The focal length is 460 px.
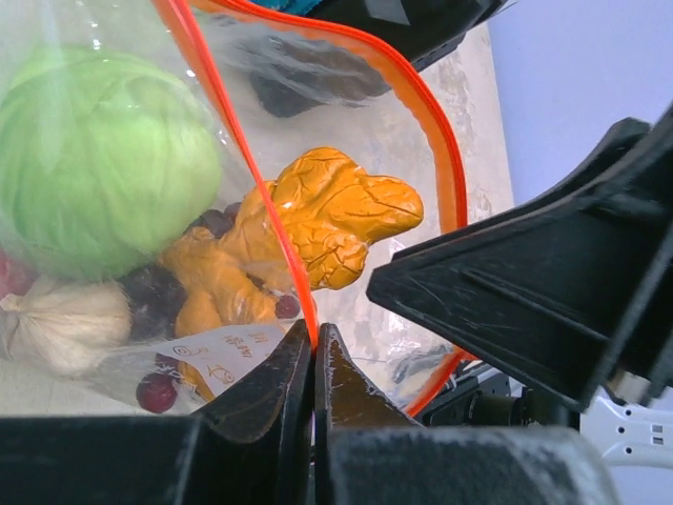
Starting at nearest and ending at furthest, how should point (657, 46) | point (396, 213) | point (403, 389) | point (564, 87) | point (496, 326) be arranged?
point (496, 326) < point (396, 213) < point (403, 389) < point (657, 46) < point (564, 87)

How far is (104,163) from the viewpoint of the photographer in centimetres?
16.1

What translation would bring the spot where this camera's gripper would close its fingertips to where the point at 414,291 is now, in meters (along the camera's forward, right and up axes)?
(0.016, 0.035, 0.011)

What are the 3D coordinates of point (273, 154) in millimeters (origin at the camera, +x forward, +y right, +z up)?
(414, -57, 89)

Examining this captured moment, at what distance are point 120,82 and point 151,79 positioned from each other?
0.01 meters

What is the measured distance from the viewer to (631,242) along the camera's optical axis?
13.8cm

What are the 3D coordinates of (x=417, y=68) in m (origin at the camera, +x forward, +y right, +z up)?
(0.363, 0.065, 0.147)

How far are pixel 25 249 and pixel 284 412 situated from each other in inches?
6.13

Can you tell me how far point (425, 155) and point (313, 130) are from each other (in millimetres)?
194

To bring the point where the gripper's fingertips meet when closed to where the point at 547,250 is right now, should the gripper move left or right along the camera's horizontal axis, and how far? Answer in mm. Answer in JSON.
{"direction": "right", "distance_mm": 75}

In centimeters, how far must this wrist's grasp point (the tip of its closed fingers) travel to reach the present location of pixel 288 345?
3.2

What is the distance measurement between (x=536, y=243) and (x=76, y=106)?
166 millimetres

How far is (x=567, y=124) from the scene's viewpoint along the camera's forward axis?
747 mm

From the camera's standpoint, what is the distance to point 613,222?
14.0 centimetres

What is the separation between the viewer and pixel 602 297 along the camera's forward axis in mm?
141

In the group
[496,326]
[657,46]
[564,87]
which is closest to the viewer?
[496,326]

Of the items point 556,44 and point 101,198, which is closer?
point 101,198

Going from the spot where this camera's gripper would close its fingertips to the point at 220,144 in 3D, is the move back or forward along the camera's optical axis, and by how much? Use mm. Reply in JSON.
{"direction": "forward", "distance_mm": 34}

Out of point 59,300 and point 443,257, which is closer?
point 443,257

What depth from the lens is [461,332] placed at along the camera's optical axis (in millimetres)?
159

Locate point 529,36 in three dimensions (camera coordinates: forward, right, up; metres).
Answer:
(0.782, 0.336, 0.376)

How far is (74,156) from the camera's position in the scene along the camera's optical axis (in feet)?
0.53

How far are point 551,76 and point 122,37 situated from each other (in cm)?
77.1

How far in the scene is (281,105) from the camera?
419 mm

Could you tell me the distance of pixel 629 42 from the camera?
677 millimetres

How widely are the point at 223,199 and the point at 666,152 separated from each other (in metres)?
0.15
